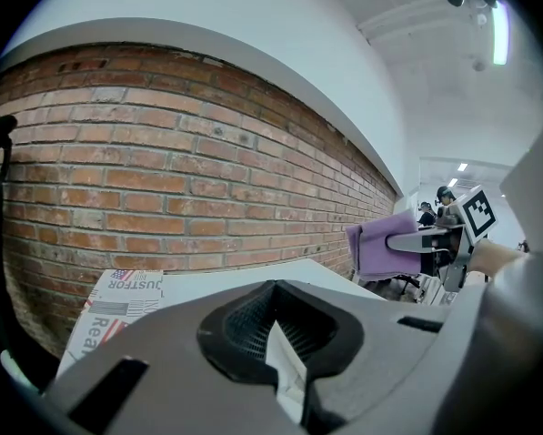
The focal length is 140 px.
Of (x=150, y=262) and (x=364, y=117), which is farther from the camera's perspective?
(x=364, y=117)

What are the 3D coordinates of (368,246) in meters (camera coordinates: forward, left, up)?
(0.212, -0.172, -0.052)

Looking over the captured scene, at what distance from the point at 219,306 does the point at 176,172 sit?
388mm

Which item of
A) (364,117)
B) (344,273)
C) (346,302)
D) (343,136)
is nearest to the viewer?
(346,302)

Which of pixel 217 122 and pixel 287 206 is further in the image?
pixel 287 206

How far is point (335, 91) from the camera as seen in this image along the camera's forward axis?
39.8 cm

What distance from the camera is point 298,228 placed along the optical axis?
0.621m

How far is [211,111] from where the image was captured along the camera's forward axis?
331mm

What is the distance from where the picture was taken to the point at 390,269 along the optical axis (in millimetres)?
186

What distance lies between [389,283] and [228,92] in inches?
120.55

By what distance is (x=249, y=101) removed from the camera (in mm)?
382

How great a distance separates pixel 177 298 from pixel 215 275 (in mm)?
147

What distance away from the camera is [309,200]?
62.5cm

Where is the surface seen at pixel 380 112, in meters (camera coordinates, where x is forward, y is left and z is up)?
(0.653, -0.759, 0.728)

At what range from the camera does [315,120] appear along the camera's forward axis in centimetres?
55.4

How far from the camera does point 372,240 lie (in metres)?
0.209

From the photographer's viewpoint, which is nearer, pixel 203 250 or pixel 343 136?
pixel 203 250

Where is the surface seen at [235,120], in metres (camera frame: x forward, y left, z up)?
(0.376, 0.117, 0.310)

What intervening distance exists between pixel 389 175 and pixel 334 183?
865 mm

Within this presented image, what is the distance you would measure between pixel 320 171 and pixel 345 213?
0.376 m

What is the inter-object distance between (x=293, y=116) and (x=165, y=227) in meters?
0.612

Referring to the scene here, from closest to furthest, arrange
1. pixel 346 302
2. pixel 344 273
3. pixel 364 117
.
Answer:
1. pixel 346 302
2. pixel 364 117
3. pixel 344 273

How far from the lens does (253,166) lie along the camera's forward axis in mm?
444
